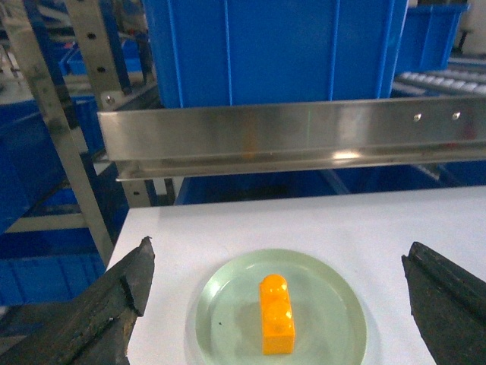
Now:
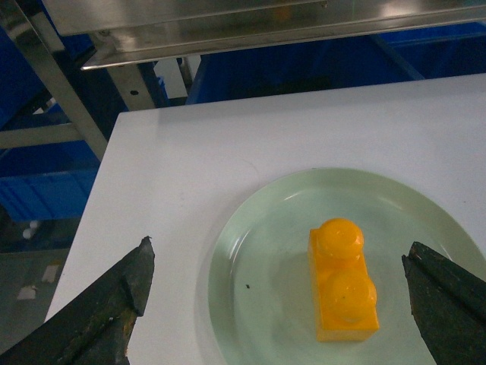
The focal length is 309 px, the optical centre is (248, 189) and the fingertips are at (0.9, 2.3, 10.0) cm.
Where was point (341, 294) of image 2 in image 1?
[274, 313]
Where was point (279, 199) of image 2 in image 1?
[242, 268]
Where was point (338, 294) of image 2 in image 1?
[272, 314]
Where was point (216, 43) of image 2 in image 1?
[203, 169]
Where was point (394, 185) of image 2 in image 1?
[312, 259]
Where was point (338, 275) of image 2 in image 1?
[273, 303]
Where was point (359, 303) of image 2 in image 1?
[283, 318]
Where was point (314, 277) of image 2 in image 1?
[260, 310]
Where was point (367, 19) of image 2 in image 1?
[312, 160]
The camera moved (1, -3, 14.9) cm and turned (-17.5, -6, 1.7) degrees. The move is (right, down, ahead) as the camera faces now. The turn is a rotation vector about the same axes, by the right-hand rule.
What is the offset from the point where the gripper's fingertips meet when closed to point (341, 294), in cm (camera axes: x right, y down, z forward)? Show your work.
In image 1: (274, 313)
Lens distortion: small
Without the rotation = (274, 313) rotated by (17.5, 6, -1.7) degrees = (306, 212)
Shift in y = 212 − 294 = -82 px
Pixels from centre = 212 − 189 = 23 px
Depth = (focal length × move down − pixels from centre × move ahead) ÷ shift = (309 × (-3) − 23 × 14.9) ÷ (-82) = (-927 − 342.7) ÷ (-82) = -1269.7 ÷ (-82) = 15.5 cm
Right of the camera = (x − centre x) × depth ÷ focal length = (341 − 248) × 15.5 ÷ 309 = 4.7 cm
Down from the camera = (y − centre y) × depth ÷ focal length = (294 − 189) × 15.5 ÷ 309 = 5.3 cm
From the fingertips = (right, down, depth) − fingertips = (4.7, 5.3, 15.5) − (0.9, 2.3, 10.0) = (3.8, 3.0, 5.5) cm
Is that point where the fingertips would close? no
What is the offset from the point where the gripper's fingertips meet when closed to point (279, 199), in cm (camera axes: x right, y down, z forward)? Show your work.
In image 1: (242, 268)
Lens distortion: small
Without the rotation = (242, 268) rotated by (17.5, 6, -1.7) degrees = (275, 172)
Shift in y = 172 − 199 = -27 px
Pixels from centre = 172 − 189 = -17 px
Depth = (focal length × move down − pixels from centre × move ahead) ÷ shift = (309 × (-3) − (-17) × 14.9) ÷ (-27) = (-927 − (-253.3)) ÷ (-27) = -673.7 ÷ (-27) = 25.0 cm
Right of the camera = (x − centre x) × depth ÷ focal length = (279 − 248) × 25.0 ÷ 309 = 2.5 cm
Down from the camera = (y − centre y) × depth ÷ focal length = (199 − 189) × 25.0 ÷ 309 = 0.8 cm
From the fingertips = (right, down, depth) − fingertips = (2.5, 0.8, 25.0) − (0.9, 2.3, 10.0) = (1.6, -1.5, 15.0) cm
Is that point where the fingertips would close? no
